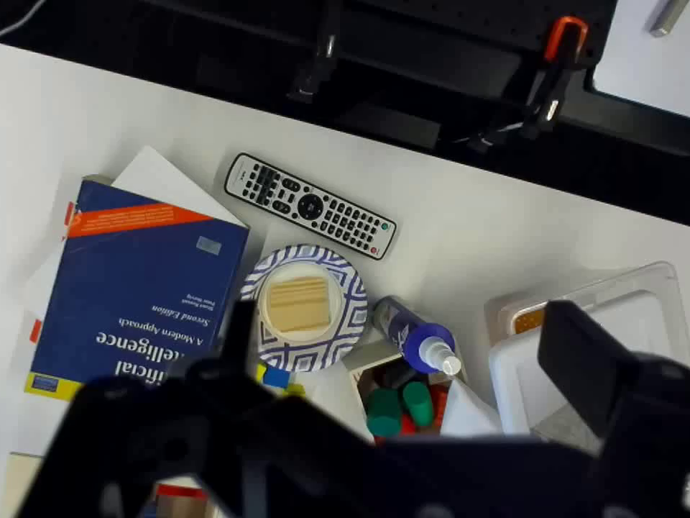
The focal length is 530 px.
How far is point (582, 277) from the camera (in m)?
0.683
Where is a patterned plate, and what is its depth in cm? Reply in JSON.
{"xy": [302, 360], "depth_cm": 62.7}
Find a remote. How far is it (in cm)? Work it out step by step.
Pixel: (310, 206)
Edges: (229, 170), (390, 242)
Size in pixels = √((390 − 229)² + (242 − 170)²) = 176 px
Physical size ≈ 20.6 cm
Depth = focal length × physical size / size in pixels = 530 × 20.6 / 176 = 62.0 cm
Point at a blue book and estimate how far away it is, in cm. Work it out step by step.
Pixel: (143, 288)
Edges: (54, 284), (217, 331)
Size in pixels = √((217 − 54)² + (331 − 284)²) = 170 px
Physical size ≈ 17.8 cm
Depth = focal length × physical size / size in pixels = 530 × 17.8 / 170 = 55.5 cm
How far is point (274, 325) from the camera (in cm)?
63.8
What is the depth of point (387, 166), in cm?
63.0
